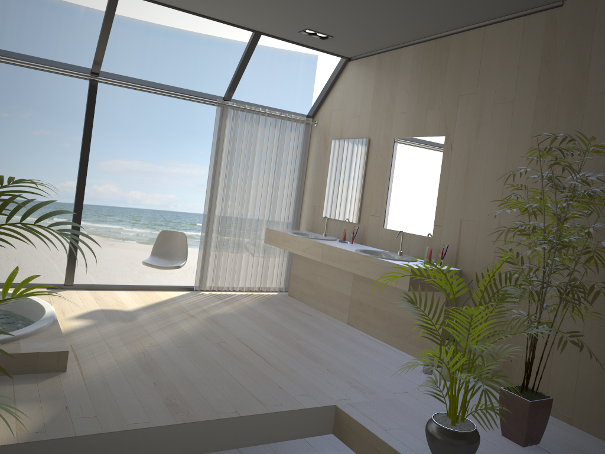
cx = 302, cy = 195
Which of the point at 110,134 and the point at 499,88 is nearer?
the point at 499,88

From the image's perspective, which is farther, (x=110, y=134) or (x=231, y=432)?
(x=110, y=134)

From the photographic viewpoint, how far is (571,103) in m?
3.47

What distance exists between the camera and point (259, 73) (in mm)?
16074

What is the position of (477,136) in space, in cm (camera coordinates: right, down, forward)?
(138, -46, 413)

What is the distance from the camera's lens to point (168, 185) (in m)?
15.5

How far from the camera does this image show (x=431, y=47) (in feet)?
15.4

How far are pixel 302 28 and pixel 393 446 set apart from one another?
3.66 meters

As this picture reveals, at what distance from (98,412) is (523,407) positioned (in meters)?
2.23

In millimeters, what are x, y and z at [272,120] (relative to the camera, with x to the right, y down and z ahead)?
(-349, -863, 5994)

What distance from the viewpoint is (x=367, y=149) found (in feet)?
17.4

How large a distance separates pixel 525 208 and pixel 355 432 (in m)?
1.65

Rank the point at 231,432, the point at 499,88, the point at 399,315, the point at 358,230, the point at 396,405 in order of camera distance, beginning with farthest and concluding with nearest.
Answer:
the point at 358,230 > the point at 399,315 > the point at 499,88 > the point at 396,405 > the point at 231,432

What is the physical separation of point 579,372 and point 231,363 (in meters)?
2.23

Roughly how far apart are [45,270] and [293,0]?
42.0ft

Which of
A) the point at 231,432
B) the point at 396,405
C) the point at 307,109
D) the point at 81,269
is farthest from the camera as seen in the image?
the point at 307,109

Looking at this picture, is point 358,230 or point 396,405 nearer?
point 396,405

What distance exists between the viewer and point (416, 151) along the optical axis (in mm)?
4709

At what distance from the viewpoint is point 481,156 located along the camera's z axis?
4.07 metres

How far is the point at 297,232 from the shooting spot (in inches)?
223

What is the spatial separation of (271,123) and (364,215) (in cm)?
160

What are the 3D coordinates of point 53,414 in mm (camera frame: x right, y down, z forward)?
(-1217, 1067, 2556)

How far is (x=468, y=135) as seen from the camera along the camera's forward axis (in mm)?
4201
